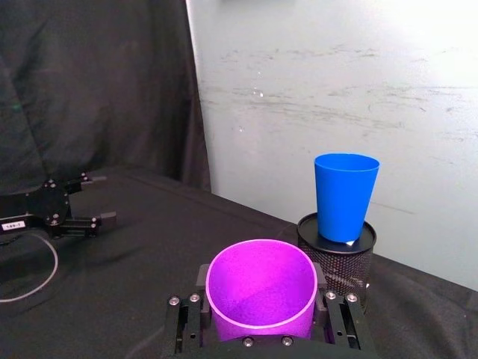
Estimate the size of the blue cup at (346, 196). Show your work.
Actual span ≈ 9.8 cm
Edges: (346, 153), (346, 241)
Span in the image = 241 - 153 = 88 px
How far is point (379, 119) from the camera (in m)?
0.628
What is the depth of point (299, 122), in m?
0.772
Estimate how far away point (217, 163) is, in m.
1.059
